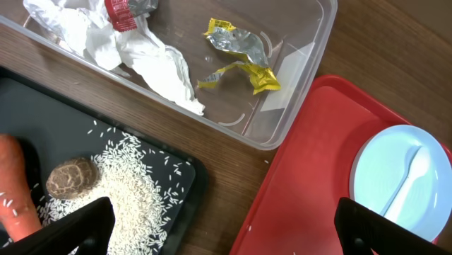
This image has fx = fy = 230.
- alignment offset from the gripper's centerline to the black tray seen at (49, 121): Left: 20.1 cm, down: 3.5 cm
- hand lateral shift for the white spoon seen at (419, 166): Right: 30.7 cm
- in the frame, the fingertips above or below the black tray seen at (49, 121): Below
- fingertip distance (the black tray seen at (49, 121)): 26.2 cm
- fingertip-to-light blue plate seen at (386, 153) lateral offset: Right: 24.9 cm
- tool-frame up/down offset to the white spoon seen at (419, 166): Down: 13.9 cm
